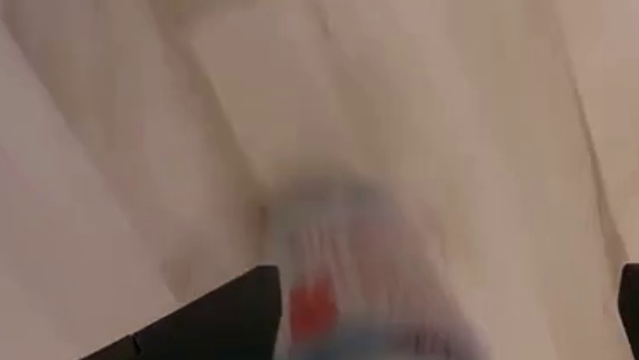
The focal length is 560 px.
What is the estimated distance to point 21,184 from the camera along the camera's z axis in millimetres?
215

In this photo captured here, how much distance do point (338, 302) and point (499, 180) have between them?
86 millimetres

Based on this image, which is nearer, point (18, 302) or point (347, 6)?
point (347, 6)

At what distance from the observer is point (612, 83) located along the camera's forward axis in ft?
0.726

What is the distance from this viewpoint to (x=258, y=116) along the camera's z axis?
21.5 centimetres

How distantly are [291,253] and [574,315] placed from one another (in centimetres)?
13.9

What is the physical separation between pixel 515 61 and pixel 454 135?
3.8 cm

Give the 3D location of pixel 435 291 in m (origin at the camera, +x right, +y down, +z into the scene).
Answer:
(0.052, 0.050, 0.243)

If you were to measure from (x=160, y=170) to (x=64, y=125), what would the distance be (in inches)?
1.35

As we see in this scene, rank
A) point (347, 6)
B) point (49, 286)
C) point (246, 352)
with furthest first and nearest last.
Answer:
point (49, 286) → point (347, 6) → point (246, 352)

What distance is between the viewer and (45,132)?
21.1cm

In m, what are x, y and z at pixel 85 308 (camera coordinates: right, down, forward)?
(-0.089, 0.050, 0.231)

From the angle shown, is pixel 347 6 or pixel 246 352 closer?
pixel 246 352

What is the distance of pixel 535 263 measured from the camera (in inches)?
9.59

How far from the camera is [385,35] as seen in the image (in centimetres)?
20.9

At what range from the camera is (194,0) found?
0.201 meters

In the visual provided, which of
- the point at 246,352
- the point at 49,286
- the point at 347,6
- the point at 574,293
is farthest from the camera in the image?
the point at 574,293

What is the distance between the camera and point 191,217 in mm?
224

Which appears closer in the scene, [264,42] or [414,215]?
[264,42]

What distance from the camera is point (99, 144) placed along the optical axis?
213mm

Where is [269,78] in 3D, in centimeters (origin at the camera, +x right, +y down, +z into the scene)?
(-1.7, -3.7, 21.1)

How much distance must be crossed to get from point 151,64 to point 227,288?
5.21 inches

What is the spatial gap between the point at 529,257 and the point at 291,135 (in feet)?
0.390
